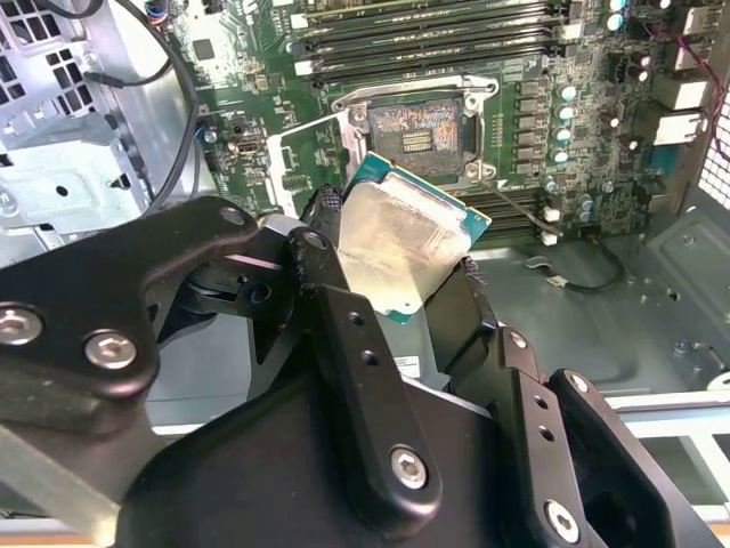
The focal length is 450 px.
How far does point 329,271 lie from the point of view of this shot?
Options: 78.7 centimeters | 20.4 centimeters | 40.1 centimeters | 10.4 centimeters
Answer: 10.4 centimeters
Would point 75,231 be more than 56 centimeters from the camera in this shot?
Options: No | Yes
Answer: No
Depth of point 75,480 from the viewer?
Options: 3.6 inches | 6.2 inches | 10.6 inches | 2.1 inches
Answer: 2.1 inches
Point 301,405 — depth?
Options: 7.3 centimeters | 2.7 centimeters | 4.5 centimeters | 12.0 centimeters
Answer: 7.3 centimeters
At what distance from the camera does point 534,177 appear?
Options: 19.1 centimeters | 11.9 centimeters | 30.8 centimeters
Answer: 30.8 centimeters
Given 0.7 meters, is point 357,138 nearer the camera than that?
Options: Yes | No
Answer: Yes
